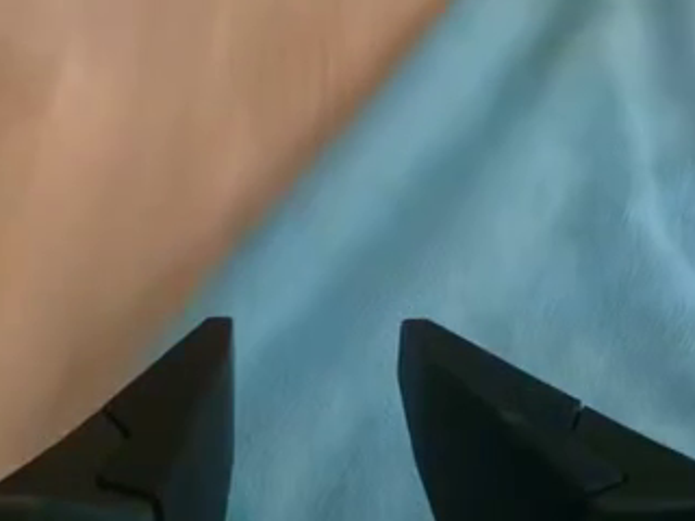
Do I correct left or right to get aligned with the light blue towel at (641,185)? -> Right
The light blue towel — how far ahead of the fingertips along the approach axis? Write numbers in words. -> Eleven centimetres
